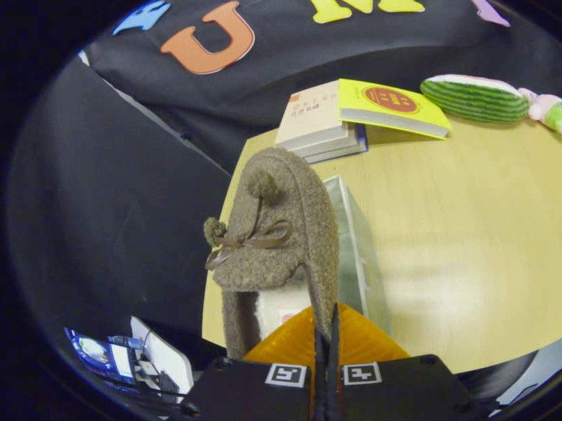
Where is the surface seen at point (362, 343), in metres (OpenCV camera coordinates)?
(0.035, 0.074, 0.080)

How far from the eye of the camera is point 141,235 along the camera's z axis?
30.18 inches

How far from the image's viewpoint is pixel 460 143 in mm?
351

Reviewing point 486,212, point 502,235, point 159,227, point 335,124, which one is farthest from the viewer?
point 159,227

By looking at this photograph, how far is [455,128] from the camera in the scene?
0.375m

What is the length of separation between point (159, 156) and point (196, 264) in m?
0.589

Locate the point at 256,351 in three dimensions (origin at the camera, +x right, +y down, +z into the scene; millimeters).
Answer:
(-16, 76, 82)

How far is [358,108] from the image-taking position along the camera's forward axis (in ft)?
1.213

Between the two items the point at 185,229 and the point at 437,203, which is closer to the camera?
the point at 437,203

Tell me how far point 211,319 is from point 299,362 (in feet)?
1.776

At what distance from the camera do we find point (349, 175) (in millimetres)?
479

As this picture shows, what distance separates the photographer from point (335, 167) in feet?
1.698

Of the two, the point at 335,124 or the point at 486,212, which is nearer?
the point at 486,212

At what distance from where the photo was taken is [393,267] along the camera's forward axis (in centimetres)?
31.9

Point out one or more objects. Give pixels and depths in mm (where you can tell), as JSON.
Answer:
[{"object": "wooden table", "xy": [492, 241], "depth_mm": 225}, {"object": "clear storage box", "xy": [358, 255]}, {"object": "yellow book", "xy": [391, 108], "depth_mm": 370}, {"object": "brown fuzzy shoe", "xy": [281, 235]}, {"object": "watermelon plush", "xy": [475, 98], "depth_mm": 260}]

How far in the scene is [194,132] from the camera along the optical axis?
2.774ft

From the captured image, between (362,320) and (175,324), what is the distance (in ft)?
3.581

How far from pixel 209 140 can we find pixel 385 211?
0.811 m
